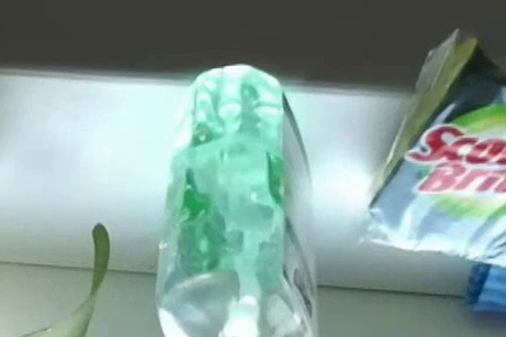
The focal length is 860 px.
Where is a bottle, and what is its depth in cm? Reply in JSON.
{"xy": [234, 251], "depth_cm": 23.7}
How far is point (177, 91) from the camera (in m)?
0.301
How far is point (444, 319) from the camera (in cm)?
35.8
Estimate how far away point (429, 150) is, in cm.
28.0
